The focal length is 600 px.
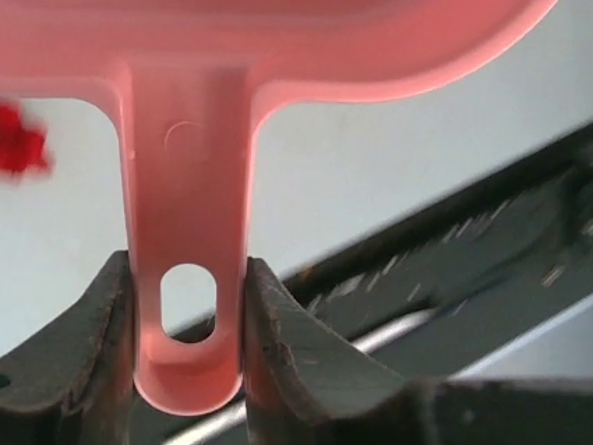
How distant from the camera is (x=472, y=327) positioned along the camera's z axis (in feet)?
1.629

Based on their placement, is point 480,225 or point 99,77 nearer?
point 99,77

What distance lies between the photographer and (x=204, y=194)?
0.392 feet

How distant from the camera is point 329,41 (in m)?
0.119

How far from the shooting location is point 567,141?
0.499 meters

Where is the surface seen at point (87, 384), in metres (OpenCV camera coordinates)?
(-0.026, 0.020, 0.071)

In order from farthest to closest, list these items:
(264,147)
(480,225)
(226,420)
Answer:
(480,225) > (226,420) > (264,147)

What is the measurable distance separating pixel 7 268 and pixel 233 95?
10.41 inches

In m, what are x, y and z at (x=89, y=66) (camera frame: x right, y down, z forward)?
(-0.038, -0.029, 0.106)

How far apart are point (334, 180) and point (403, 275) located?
97 mm

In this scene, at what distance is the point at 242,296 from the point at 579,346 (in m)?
0.514

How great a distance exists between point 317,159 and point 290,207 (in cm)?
3.5

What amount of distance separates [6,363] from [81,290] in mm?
283

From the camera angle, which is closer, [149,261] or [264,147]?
[149,261]

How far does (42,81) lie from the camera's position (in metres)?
0.102

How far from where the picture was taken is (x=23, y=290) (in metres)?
0.330

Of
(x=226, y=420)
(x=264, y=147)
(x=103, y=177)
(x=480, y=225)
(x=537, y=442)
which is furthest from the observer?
(x=480, y=225)

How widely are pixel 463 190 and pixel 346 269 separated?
0.354 ft

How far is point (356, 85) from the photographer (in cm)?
11.1

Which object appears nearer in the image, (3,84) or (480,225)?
(3,84)

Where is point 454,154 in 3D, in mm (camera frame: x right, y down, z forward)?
(110, -50, 449)

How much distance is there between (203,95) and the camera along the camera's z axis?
112mm

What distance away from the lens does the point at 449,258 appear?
0.471 m
